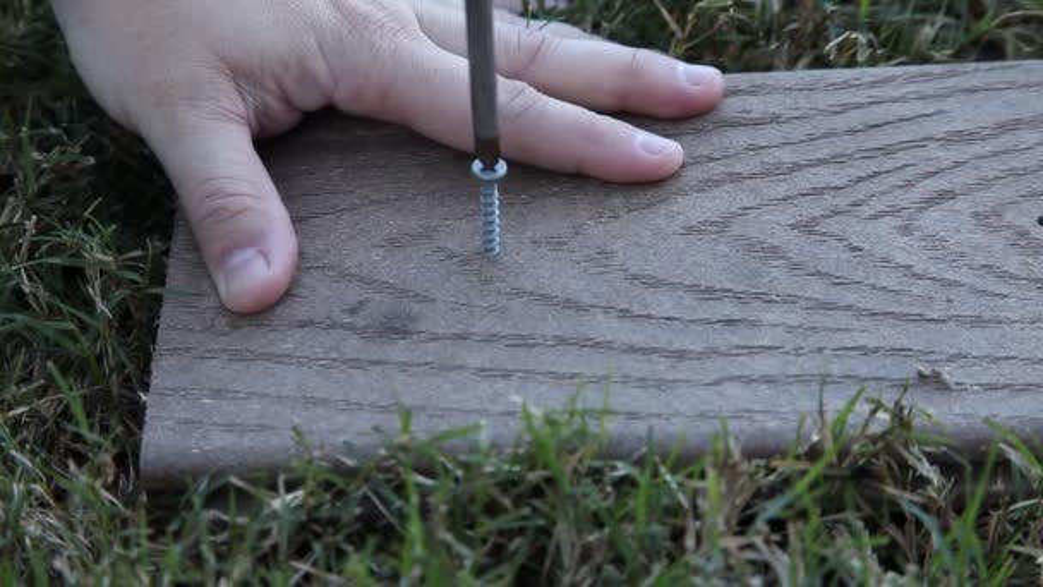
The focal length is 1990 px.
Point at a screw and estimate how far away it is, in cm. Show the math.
Pixel: (489, 203)
Edges: (491, 256), (496, 160)
Span in pixels = sqrt((496 - 491)^2 + (256 - 160)^2) = 96 px
True span ≈ 2.6 cm
Depth = focal length * true span / span in pixels = 1990 * 2.6 / 96 = 53.9 cm
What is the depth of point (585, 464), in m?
0.490
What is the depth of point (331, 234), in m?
0.565
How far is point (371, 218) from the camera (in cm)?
56.9
